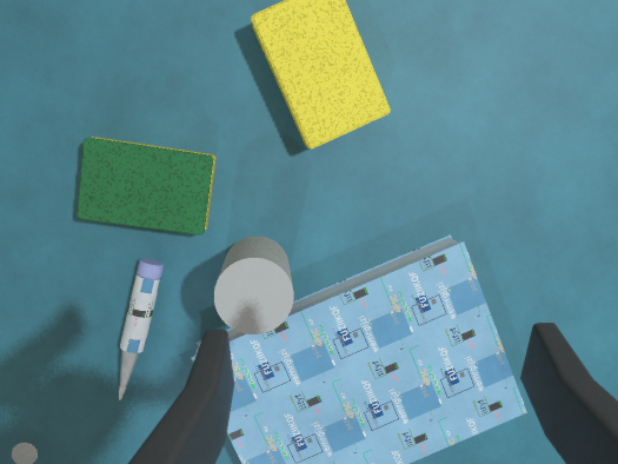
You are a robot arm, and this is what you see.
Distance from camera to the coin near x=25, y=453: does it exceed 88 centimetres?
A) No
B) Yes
A
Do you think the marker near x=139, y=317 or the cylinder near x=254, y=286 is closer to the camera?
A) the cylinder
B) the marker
A
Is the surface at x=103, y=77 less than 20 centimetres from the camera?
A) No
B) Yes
A
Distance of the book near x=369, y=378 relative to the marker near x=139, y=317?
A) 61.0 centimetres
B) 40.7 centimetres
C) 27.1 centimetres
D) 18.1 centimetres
D
